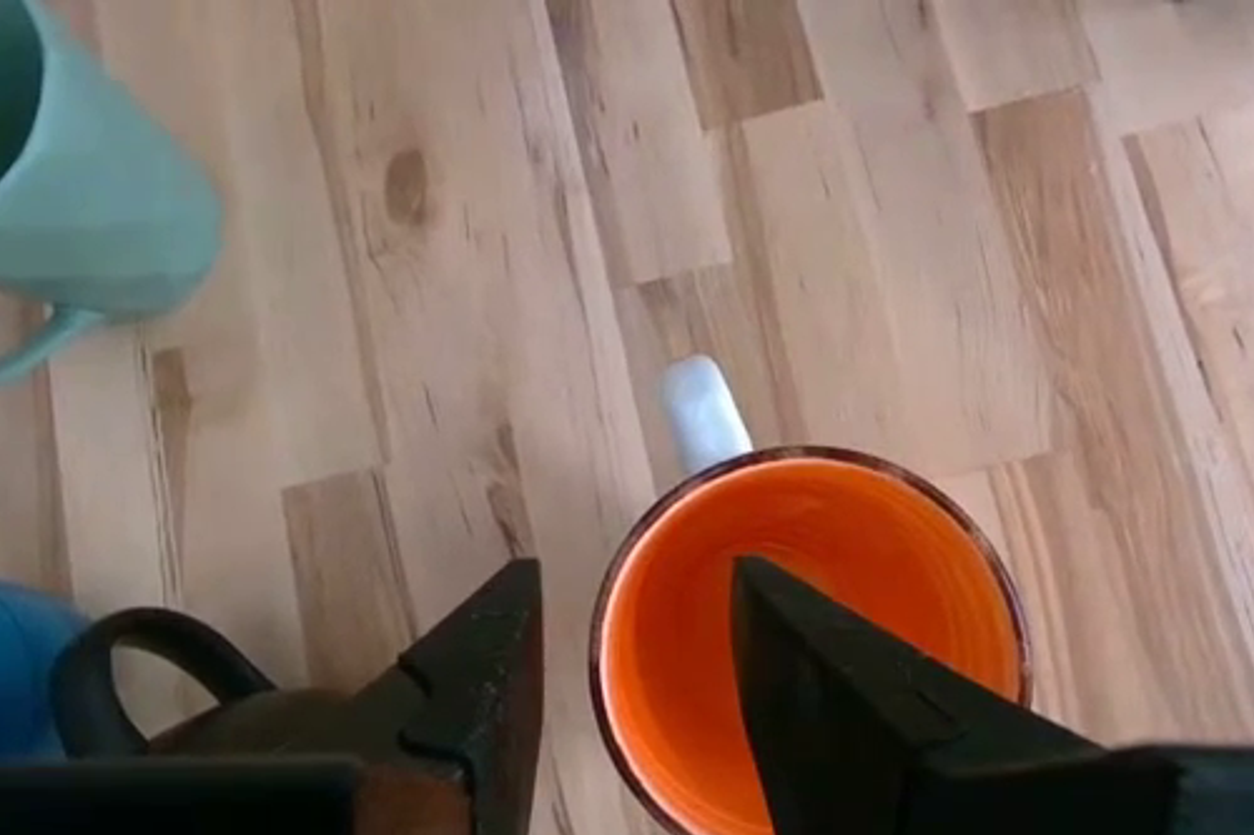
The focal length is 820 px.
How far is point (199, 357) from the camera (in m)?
0.308
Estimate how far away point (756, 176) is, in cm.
28.5
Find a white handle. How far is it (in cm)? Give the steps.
Position in the image: (706, 417)
Opposite edges: (671, 424), (731, 399)
Apparent size = √((731 − 671)² + (424 − 399)²) = 65 px
Physical size ≈ 1.5 cm
Distance = focal length × physical size / apparent size = 820 × 1.5 / 65 = 18.9 cm
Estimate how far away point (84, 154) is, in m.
0.231
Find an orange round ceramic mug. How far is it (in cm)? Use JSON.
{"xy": [821, 510], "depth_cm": 18.4}
